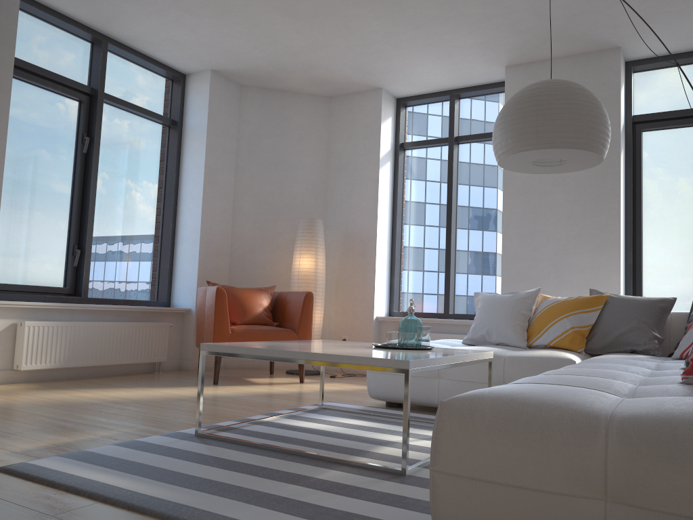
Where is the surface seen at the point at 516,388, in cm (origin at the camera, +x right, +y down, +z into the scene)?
(45, 34, 159)

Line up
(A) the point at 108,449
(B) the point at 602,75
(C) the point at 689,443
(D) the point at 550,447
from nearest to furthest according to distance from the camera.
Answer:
(C) the point at 689,443, (D) the point at 550,447, (A) the point at 108,449, (B) the point at 602,75

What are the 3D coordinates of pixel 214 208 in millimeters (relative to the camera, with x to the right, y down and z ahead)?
(-1335, -522, 6056)

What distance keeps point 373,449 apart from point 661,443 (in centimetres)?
160

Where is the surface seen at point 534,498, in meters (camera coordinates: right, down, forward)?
(0.43, 0.54, 1.37)

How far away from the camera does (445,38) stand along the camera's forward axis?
203 inches

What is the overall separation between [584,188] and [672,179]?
2.67 feet

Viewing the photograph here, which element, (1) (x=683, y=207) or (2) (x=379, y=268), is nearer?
(1) (x=683, y=207)

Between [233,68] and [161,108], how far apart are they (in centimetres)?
84

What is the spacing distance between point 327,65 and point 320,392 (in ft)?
11.2

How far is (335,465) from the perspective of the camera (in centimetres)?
239

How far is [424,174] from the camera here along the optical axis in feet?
21.3

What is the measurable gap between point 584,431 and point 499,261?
4.76 metres

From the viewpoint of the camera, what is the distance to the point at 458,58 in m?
5.54

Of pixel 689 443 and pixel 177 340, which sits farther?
pixel 177 340

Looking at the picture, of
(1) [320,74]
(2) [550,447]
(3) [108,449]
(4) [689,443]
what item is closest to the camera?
(4) [689,443]

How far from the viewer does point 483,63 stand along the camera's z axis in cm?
562

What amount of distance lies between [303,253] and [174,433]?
10.6 ft

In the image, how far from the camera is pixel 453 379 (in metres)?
3.72

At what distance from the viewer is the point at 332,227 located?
6.48 m

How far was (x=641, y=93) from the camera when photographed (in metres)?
5.48

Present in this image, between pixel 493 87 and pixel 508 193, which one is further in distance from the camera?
pixel 493 87

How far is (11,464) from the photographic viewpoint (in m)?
2.21
